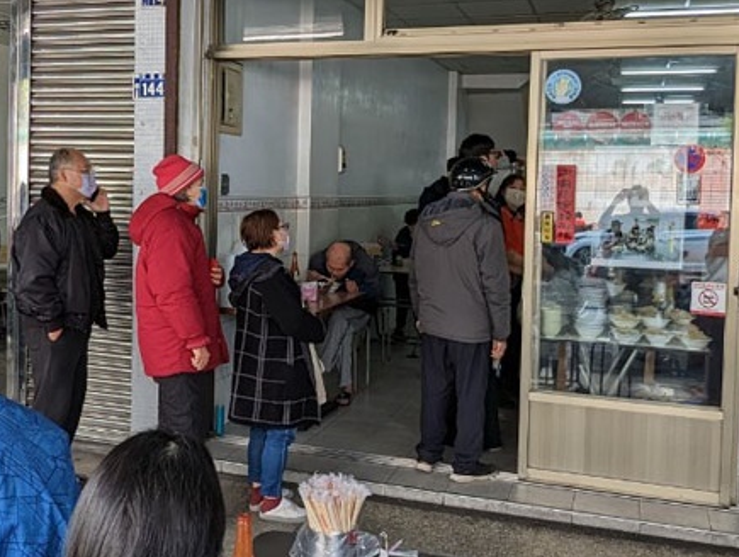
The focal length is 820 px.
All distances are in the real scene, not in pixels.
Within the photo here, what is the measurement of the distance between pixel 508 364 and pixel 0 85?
22.8 ft

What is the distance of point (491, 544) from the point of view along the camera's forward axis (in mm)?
3708

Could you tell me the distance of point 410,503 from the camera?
4.12 metres

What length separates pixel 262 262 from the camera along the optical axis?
3.78m

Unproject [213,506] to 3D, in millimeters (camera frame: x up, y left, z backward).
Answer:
(-354, 246, -1307)

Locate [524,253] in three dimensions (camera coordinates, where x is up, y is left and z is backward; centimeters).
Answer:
(16, -89, -474)

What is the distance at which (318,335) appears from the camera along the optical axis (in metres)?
3.80

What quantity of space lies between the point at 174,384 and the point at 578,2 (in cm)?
413

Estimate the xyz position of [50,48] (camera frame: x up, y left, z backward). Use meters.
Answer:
(1.37, 1.89, -4.68)

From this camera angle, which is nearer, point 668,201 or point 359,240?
point 668,201

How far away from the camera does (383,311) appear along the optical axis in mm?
7662

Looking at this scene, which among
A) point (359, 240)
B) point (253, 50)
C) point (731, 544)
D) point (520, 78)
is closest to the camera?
point (731, 544)

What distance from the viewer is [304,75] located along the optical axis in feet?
18.8

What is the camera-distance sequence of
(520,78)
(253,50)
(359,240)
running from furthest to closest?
1. (520,78)
2. (359,240)
3. (253,50)

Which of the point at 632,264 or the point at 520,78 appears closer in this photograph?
the point at 632,264

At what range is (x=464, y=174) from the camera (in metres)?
4.34

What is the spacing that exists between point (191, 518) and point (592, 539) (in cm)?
295

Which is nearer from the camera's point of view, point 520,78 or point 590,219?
point 590,219

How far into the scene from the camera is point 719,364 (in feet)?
13.3

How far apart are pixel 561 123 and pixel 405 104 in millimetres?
4615

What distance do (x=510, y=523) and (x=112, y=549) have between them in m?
3.02

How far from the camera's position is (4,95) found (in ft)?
30.9

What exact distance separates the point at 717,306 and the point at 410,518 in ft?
5.93
